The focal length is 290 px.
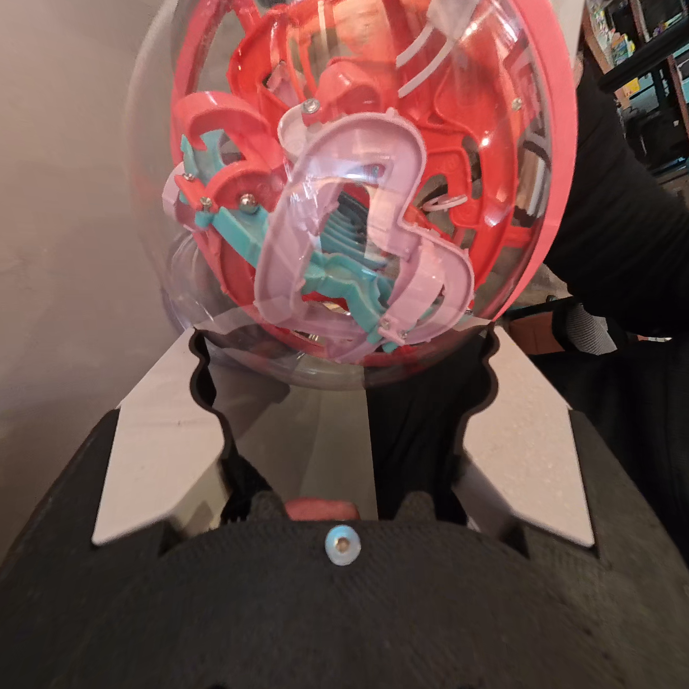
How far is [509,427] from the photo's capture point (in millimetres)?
75

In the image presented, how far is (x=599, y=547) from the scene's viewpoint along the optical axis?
5.2 cm

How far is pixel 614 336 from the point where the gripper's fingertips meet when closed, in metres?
0.46

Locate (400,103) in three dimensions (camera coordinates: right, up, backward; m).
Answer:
(0.015, 0.066, -0.079)

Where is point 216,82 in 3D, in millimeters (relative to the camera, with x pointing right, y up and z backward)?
(-36, 74, -81)

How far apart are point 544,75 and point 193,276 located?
11.8 centimetres

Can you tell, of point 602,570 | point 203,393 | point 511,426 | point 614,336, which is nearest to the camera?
point 602,570

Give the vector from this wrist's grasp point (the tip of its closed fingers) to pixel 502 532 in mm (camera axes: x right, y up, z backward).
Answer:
(33, -54, 92)

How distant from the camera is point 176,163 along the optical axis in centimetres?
8.7

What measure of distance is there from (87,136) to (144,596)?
8.93 inches

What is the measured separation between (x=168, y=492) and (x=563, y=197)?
5.04 inches

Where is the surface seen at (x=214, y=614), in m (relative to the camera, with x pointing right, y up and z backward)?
(-0.019, -0.039, -0.042)

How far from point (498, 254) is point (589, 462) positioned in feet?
0.21

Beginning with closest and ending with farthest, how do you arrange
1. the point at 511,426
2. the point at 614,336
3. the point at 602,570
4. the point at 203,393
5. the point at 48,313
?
the point at 602,570 < the point at 511,426 < the point at 203,393 < the point at 48,313 < the point at 614,336

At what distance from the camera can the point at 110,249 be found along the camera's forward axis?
6.35 inches

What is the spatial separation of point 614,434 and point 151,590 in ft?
1.12

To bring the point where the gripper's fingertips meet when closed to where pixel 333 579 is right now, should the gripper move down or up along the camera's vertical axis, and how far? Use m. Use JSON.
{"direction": "down", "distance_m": 0.052}

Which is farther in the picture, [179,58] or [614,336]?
[614,336]

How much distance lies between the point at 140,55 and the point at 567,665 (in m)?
0.29

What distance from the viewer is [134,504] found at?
59 mm

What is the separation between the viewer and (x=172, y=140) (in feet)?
0.27

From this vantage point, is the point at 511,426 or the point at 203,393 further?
the point at 203,393

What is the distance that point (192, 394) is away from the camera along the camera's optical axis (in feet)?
0.28

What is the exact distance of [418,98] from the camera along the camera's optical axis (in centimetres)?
7.9

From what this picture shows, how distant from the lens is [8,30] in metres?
0.15

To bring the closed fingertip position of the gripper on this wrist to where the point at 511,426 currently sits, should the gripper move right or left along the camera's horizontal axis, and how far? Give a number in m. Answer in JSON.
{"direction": "right", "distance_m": 0.043}
